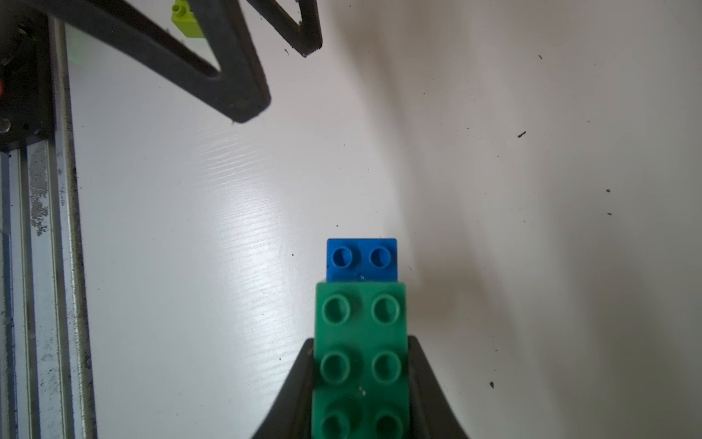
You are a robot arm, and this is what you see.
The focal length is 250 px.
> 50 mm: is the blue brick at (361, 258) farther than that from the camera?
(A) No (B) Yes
(B)
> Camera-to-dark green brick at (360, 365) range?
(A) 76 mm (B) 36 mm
(A)
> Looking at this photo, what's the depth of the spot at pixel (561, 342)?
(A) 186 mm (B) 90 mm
(A)
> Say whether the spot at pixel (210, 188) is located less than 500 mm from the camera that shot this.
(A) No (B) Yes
(B)
